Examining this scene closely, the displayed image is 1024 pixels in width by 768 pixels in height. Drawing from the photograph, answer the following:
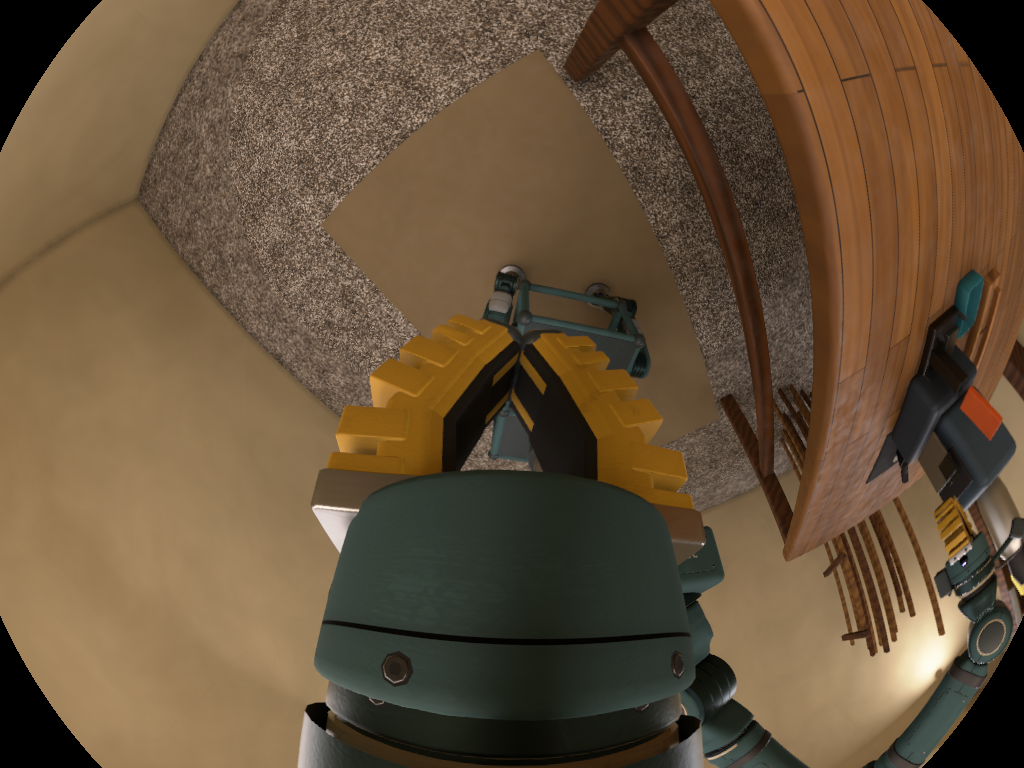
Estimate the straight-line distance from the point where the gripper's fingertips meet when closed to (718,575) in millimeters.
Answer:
481

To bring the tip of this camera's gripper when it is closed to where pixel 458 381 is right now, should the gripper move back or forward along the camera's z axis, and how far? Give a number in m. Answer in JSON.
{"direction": "back", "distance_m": 0.032}

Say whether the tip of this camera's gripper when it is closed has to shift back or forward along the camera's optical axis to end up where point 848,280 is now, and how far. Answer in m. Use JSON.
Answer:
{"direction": "forward", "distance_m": 0.109}

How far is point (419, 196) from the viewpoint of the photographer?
956 mm

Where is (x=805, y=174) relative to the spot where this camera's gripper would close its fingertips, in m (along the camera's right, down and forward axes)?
(0.276, -0.195, 0.070)

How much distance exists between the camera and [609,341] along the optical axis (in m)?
0.721

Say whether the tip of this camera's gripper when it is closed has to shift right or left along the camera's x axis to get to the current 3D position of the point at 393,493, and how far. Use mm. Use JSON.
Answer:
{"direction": "left", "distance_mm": 19}

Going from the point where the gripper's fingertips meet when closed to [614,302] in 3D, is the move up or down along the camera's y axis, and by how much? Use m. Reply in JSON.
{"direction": "up", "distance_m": 0.213}

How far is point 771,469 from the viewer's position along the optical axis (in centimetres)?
104.8

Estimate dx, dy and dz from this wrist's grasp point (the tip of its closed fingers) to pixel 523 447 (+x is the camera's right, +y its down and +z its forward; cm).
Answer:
(3.2, 18.6, 84.9)

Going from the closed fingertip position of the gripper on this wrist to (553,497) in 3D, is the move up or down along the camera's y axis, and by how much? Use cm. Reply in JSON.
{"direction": "down", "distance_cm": 1.8}

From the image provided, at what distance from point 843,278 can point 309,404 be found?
1.880 metres

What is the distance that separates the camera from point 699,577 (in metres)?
0.370

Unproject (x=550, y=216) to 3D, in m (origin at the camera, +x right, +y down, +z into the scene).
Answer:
(0.124, -0.540, 0.997)

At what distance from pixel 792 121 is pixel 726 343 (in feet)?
4.307

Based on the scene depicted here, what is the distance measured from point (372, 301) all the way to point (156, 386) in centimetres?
100.0

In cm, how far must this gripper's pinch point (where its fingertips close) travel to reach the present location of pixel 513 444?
86.0

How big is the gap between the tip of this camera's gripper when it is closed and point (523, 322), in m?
0.590

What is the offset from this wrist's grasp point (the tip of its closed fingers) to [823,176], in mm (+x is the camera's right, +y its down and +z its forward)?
(282, -186, 53)

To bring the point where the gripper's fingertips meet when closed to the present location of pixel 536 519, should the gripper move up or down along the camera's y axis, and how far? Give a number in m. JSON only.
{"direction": "down", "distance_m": 0.020}
